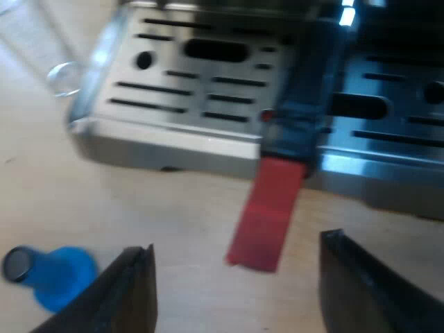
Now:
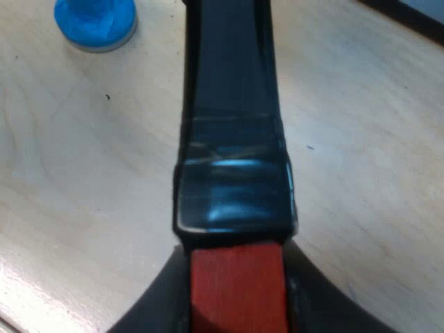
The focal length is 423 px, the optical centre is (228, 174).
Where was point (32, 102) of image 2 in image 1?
out of view
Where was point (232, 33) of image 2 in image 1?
moved
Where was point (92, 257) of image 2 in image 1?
out of view
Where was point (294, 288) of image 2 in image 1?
on the gripper
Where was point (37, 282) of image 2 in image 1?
out of view
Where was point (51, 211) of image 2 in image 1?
out of view
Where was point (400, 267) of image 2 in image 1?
out of view
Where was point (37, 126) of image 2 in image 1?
out of view
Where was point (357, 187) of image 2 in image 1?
out of view
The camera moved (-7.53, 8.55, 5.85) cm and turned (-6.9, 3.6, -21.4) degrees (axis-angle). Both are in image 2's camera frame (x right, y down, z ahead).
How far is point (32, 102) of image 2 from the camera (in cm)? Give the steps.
In image 1: out of view, so can't triangulate
Depth by eye ≈ 26.6 cm
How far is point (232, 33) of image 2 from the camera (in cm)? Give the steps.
In image 1: it moved, so can't triangulate
Depth by eye ≈ 9.8 cm
